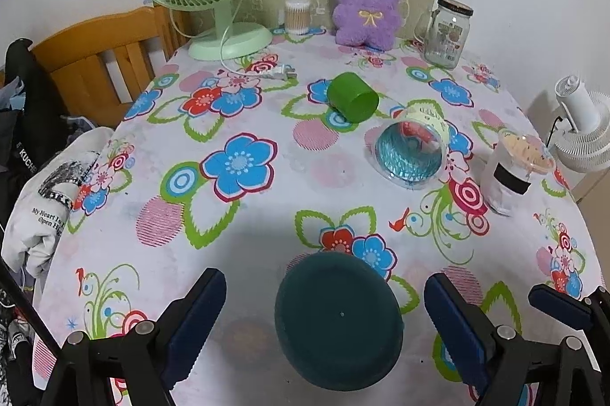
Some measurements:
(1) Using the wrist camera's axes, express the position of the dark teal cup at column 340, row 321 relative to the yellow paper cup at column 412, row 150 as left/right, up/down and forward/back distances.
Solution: left 3.4 in, down 3.9 in and back 7.0 in
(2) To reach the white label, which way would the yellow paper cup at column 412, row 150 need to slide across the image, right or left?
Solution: right
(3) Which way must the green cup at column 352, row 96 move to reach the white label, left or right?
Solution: right
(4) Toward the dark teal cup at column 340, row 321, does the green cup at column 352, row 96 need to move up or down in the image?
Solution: down
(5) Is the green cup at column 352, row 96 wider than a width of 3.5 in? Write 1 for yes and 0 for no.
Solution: 0
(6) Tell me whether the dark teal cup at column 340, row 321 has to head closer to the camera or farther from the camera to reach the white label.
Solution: farther
